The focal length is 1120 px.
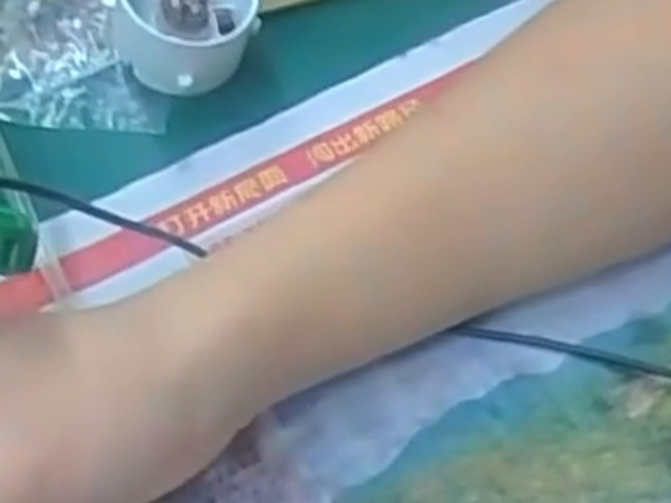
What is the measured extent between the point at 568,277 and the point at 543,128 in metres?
0.05

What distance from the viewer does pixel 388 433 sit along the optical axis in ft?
1.11

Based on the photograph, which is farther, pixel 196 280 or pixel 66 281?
pixel 66 281

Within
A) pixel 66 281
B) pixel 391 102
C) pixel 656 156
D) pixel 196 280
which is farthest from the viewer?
pixel 391 102

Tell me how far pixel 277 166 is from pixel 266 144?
1.8 cm

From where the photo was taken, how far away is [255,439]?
34.3cm

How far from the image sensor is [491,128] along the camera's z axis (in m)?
0.33

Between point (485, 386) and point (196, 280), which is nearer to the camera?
point (196, 280)

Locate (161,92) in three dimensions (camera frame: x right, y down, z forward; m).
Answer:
(-0.065, -0.060, 0.427)

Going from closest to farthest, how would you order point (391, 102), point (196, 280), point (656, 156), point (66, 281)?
point (196, 280), point (656, 156), point (66, 281), point (391, 102)

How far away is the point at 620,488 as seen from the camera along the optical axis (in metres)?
0.32

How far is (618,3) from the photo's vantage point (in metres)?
0.35

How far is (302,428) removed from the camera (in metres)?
0.34

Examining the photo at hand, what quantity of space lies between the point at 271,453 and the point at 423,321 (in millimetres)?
61

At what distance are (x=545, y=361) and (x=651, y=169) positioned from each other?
0.223 feet

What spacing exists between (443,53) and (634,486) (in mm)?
189

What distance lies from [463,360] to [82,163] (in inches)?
6.72

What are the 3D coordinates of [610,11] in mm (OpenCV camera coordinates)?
(86, -75, 350)

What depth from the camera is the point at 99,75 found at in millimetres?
436

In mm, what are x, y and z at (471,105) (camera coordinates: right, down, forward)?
(41, -44, 334)

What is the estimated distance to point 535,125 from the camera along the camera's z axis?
12.82 inches

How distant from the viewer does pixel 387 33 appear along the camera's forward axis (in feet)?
1.47

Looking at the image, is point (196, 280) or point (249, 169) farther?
point (249, 169)
